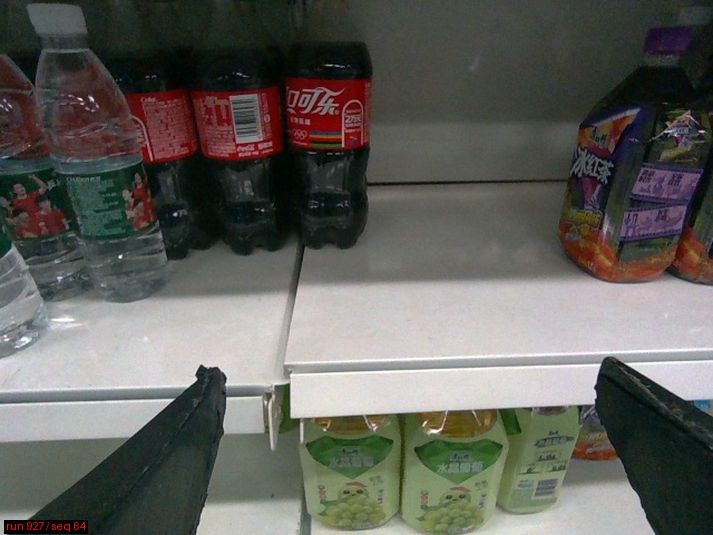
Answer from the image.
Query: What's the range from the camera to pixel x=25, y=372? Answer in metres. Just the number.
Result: 0.309
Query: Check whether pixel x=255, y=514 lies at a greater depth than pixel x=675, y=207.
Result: Yep.
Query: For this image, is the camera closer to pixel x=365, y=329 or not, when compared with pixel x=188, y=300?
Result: Yep.
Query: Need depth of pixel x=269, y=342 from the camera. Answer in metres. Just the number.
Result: 0.339
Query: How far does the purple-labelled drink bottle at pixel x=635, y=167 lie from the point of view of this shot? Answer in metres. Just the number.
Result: 0.351
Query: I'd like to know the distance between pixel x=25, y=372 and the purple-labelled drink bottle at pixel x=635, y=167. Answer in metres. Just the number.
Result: 0.478
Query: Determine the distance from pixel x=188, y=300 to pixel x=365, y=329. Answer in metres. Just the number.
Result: 0.163
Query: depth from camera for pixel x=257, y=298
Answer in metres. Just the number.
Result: 0.391
